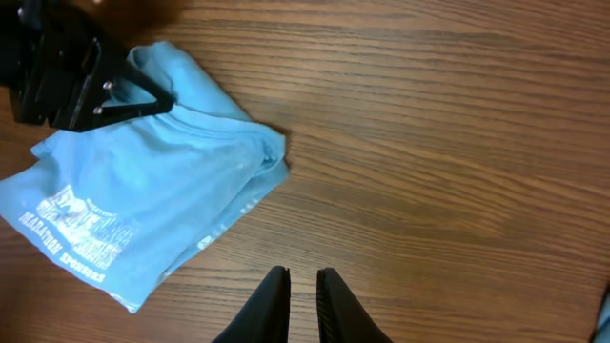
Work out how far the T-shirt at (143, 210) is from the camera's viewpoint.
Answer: 298 mm
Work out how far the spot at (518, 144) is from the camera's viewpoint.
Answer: 302 mm
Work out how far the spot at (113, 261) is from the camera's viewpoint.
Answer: 311 mm
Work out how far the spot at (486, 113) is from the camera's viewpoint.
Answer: 298 mm
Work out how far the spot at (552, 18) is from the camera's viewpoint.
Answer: 280 mm
